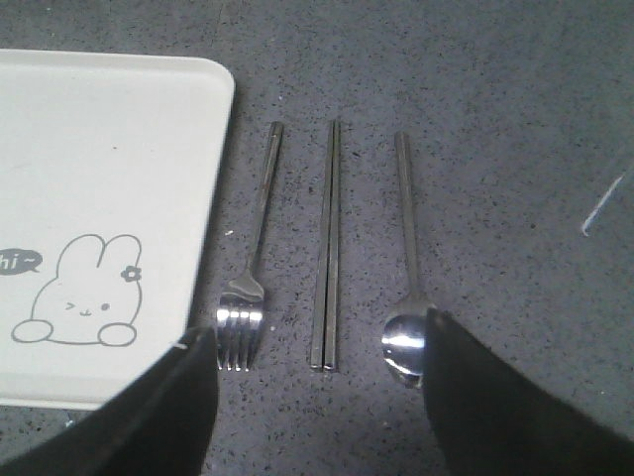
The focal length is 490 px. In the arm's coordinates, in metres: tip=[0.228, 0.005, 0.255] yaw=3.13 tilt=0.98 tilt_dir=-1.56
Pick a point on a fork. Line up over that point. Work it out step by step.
Fork: pixel (241, 307)
Where the gripper would land: (336, 471)
Gap right in the image ~ -0.051 m
Gap up in the image ~ 0.083 m
Image right, in the arm's axes = (cos(yaw), sin(yaw)) = (cos(3.13), sin(3.13)) = (-1.000, 0.012)
Image up, in the arm's axes = (-sin(yaw), cos(yaw)) = (-0.012, -1.000)
Move = gap right * image right + gap up * image up = -0.051 * (-1.000, 0.012) + 0.083 * (-0.012, -1.000) = (0.050, -0.084) m
Target = tip + move = (0.228, 0.005) + (0.050, -0.084) = (0.278, -0.079) m
Length of the move = sqrt(0.050**2 + (-0.084)**2) = 0.098 m
Lined up before the move (within 0.02 m)? 0.098 >= 0.02, so no
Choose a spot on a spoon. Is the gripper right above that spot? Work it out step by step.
Spoon: pixel (403, 332)
Where the gripper would land: (336, 471)
Gap right in the image ~ 0.040 m
Gap up in the image ~ 0.069 m
Image right, in the arm's axes = (cos(yaw), sin(yaw)) = (cos(3.13), sin(3.13)) = (-1.000, 0.012)
Image up, in the arm's axes = (-sin(yaw), cos(yaw)) = (-0.012, -1.000)
Move = gap right * image right + gap up * image up = 0.040 * (-1.000, 0.012) + 0.069 * (-0.012, -1.000) = (-0.041, -0.069) m
Target = tip + move = (0.228, 0.005) + (-0.041, -0.069) = (0.187, -0.064) m
Length of the move = sqrt((-0.041)**2 + (-0.069)**2) = 0.080 m
Lined up (within 0.02 m)? 0.080 >= 0.02, so no
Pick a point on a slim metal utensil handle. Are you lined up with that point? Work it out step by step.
Slim metal utensil handle: pixel (275, 131)
Where the gripper would land: (336, 471)
Gap right in the image ~ -0.036 m
Gap up in the image ~ 0.224 m
Image right, in the arm's axes = (cos(yaw), sin(yaw)) = (cos(3.13), sin(3.13)) = (-1.000, 0.012)
Image up, in the arm's axes = (-sin(yaw), cos(yaw)) = (-0.012, -1.000)
Move = gap right * image right + gap up * image up = -0.036 * (-1.000, 0.012) + 0.224 * (-0.012, -1.000) = (0.033, -0.224) m
Target = tip + move = (0.228, 0.005) + (0.033, -0.224) = (0.261, -0.219) m
Length of the move = sqrt(0.033**2 + (-0.224)**2) = 0.226 m
Lined up (within 0.02 m)? 0.226 >= 0.02, so no
